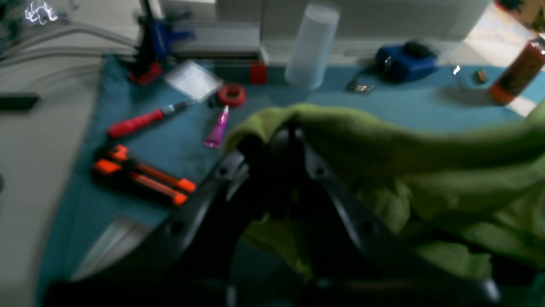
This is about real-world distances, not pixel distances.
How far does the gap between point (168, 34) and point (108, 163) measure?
29.4 centimetres

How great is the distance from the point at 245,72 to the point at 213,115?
136 mm

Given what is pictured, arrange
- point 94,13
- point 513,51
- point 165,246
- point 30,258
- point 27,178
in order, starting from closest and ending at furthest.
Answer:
point 165,246 < point 30,258 < point 27,178 < point 94,13 < point 513,51

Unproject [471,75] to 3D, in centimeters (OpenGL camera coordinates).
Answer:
(48.5, 20.2, -57.2)

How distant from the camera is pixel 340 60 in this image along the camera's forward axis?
54.3 centimetres

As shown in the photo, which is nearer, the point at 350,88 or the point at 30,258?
the point at 30,258

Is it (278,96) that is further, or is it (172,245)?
(278,96)

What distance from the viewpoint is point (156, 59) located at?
0.444m

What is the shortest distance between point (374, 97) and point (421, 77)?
0.160 m

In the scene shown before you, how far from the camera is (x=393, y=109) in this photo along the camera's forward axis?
45.8 cm

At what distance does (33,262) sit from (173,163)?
176 millimetres

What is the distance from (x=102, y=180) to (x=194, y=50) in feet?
1.027

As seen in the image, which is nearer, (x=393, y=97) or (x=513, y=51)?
(x=393, y=97)

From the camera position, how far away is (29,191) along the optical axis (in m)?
0.286

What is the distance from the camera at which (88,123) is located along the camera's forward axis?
0.359 meters

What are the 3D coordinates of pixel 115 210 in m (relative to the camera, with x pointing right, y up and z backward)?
(-0.196, -0.066, -0.279)

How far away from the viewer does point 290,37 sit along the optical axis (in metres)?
0.565

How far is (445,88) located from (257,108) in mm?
438

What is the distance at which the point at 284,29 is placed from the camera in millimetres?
549

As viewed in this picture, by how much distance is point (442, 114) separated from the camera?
18.40 inches

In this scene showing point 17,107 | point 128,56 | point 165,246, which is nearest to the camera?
point 165,246

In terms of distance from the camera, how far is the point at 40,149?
12.77 inches

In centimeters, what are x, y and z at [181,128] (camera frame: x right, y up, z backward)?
(-15.3, 4.4, -36.8)
